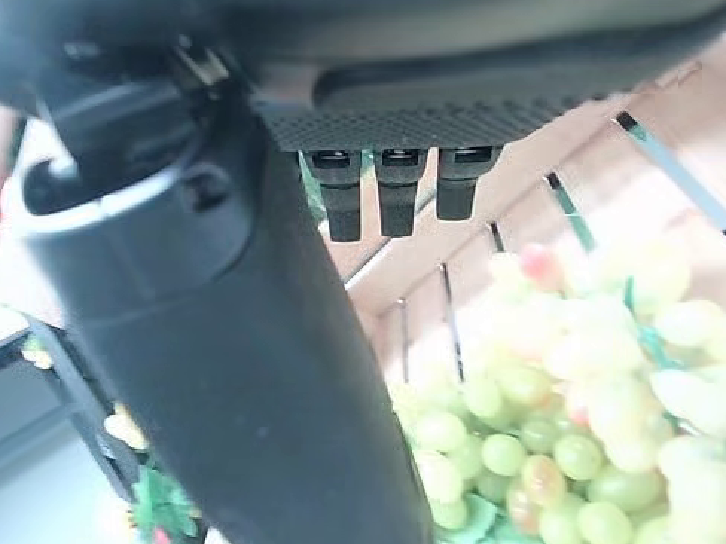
(1) If I'm looking through this camera, how far away is the point at (582, 465)? Tell me briefly.
Solution: About 19 centimetres.
(2) How far from the point at (463, 140) is the point at (566, 174)? Answer in a sentence.
Solution: My estimate is 31 centimetres.
(3) What's the camera's distance to the point at (647, 467)? Answer in a sentence.
Solution: The depth is 17 centimetres.
(4) Distance, the point at (647, 467) to the point at (555, 127)? Answer in a sentence.
Solution: That's roughly 25 centimetres.
(5) What's the distance from my viewpoint to the point at (566, 174)? Tell me briefly.
Solution: Looks like 35 centimetres.
(6) Which object lies further away from the lens, the point at (664, 397) or the point at (555, 127)? Tell me briefly.
Solution: Probably the point at (555, 127).
(7) Of the point at (633, 171) and the point at (463, 140), which sits deeper in the scene? Answer in a sentence.
Solution: It's the point at (633, 171).
